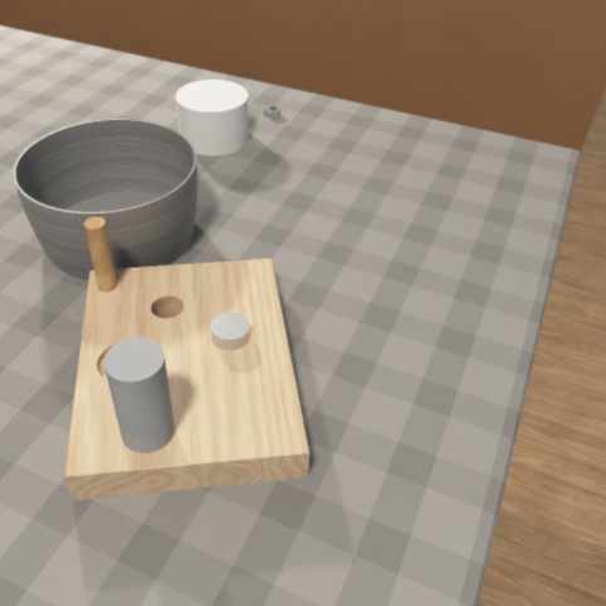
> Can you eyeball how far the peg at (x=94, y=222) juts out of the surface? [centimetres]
Roughly 4.4 cm
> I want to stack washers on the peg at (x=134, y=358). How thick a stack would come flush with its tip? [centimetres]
Roughly 4.9 cm
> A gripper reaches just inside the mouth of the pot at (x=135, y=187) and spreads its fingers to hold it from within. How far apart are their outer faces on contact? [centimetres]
Roughly 10.8 cm
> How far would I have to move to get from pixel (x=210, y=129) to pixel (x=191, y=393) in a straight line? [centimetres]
Roughly 25.7 cm
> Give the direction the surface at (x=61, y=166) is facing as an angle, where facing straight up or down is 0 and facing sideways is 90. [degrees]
Roughly 85°
